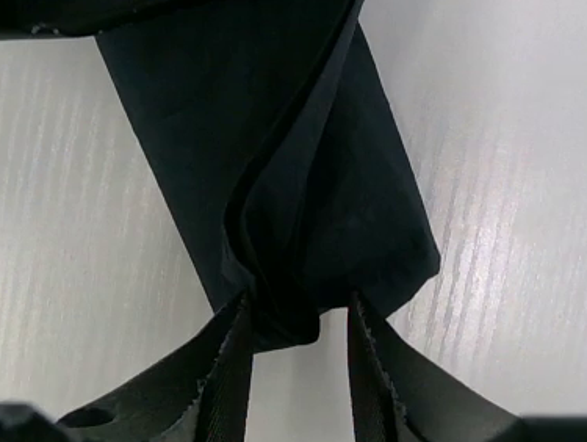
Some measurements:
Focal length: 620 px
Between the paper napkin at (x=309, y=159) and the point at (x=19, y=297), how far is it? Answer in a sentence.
In the real scene, the point at (x=19, y=297) and the paper napkin at (x=309, y=159) are separated by 9 cm, point to point.
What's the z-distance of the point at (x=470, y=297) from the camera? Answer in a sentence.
The point at (x=470, y=297) is at a depth of 17 cm.
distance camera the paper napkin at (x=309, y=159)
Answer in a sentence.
The depth of the paper napkin at (x=309, y=159) is 16 cm.
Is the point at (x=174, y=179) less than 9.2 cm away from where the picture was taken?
No
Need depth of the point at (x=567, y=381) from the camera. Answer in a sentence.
Along the camera's viewing axis, the point at (x=567, y=381) is 17 cm out.
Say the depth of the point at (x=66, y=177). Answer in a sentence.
Relative to the camera, the point at (x=66, y=177) sits at a depth of 16 cm.
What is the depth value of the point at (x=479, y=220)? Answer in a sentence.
The camera sees the point at (x=479, y=220) at a depth of 17 cm.
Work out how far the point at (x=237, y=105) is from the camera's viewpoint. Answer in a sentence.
The z-distance from the camera to the point at (x=237, y=105) is 16 cm.
